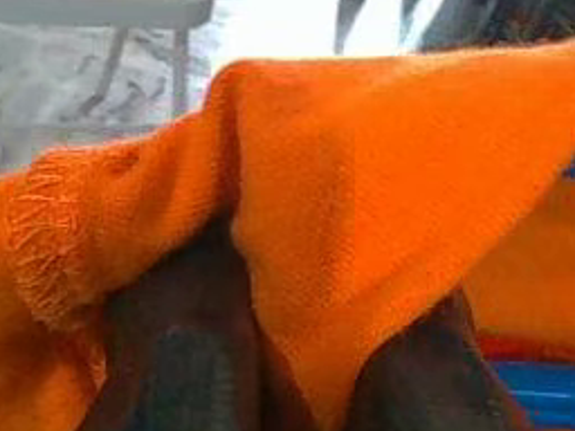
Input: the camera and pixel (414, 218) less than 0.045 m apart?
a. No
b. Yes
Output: a
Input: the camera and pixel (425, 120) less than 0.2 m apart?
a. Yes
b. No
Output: a
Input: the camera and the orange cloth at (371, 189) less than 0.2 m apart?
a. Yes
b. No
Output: a
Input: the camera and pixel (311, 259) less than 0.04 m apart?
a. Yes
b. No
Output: b
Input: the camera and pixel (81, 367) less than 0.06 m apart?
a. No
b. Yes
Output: a
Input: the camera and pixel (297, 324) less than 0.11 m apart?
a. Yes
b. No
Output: a
